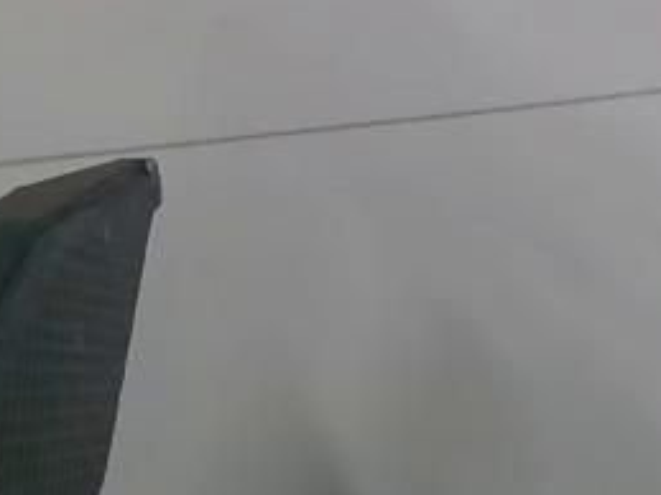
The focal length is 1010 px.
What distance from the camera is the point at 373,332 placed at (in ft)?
0.64

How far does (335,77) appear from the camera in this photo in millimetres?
257

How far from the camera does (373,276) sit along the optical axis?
0.20 m

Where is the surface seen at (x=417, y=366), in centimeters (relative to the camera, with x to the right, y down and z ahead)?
(1.6, 2.1, 18.8)

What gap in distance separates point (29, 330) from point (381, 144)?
0.17 meters

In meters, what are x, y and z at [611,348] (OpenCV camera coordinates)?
(0.054, 0.019, 0.194)

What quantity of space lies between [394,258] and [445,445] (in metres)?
0.05

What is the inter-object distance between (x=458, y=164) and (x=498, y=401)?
6.9 cm

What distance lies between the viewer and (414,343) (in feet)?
0.63

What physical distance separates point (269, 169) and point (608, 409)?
91 mm

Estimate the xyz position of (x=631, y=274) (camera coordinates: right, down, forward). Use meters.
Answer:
(0.063, 0.006, 0.210)

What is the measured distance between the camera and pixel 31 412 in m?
0.07

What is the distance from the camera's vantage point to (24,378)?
0.07 metres

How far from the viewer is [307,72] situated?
25.8 centimetres

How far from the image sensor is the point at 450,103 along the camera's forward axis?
25.2 centimetres

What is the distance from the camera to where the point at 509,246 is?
215 millimetres
